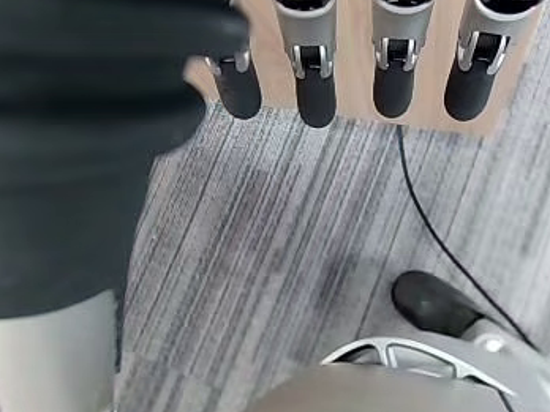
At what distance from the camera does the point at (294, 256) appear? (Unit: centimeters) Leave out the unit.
64.4

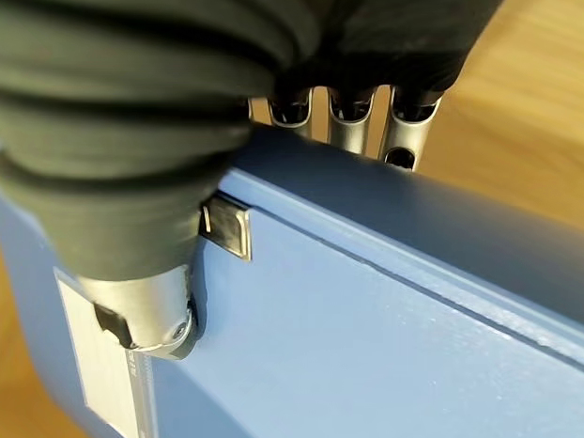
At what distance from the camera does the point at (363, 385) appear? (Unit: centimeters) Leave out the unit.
7.9

